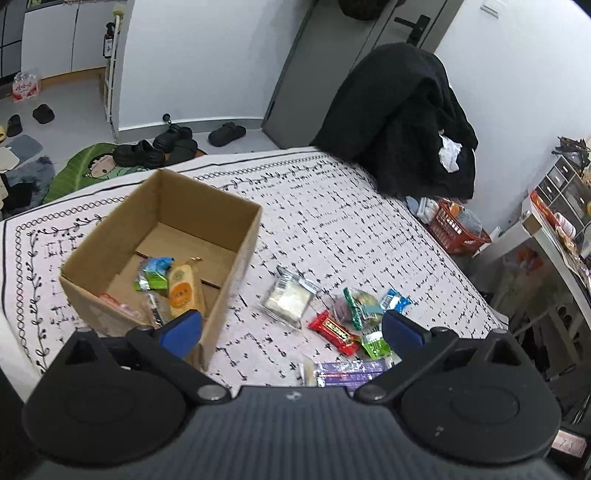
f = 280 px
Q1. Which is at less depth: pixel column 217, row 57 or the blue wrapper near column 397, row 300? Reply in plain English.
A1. Of pixel column 217, row 57 and the blue wrapper near column 397, row 300, the one in front from the camera's view is the blue wrapper near column 397, row 300.

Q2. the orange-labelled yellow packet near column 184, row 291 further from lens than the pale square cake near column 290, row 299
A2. no

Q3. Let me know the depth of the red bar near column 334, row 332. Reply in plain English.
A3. In camera coordinates, the red bar near column 334, row 332 has a depth of 0.338 meters.

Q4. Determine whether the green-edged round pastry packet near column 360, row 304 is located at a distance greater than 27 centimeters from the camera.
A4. yes

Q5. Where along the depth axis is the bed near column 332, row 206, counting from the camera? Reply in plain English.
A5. The bed near column 332, row 206 has a depth from the camera of 0.533 meters.

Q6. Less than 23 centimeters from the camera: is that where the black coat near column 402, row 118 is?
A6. no

